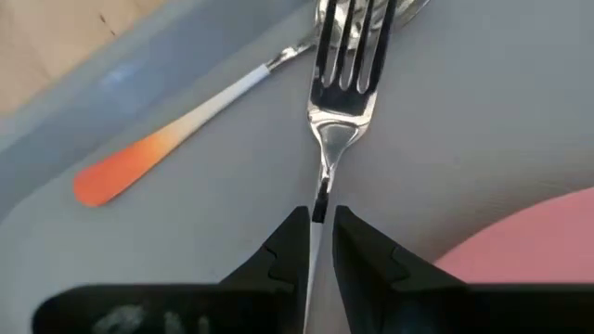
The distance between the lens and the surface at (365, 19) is 10.9 cm.
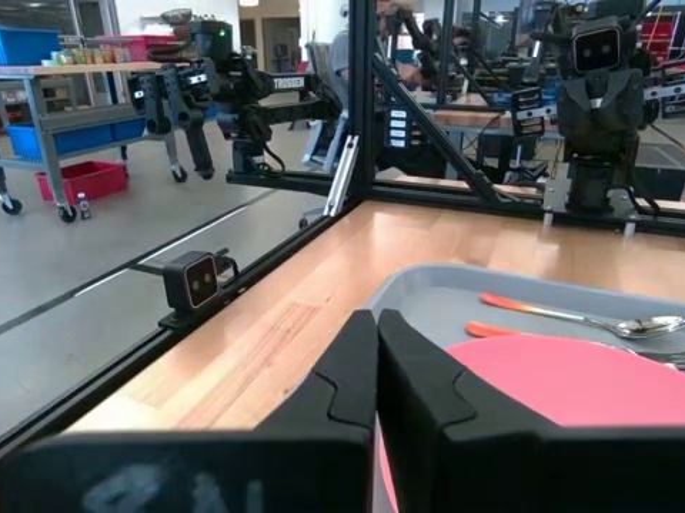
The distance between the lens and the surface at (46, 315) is 191.5 cm.
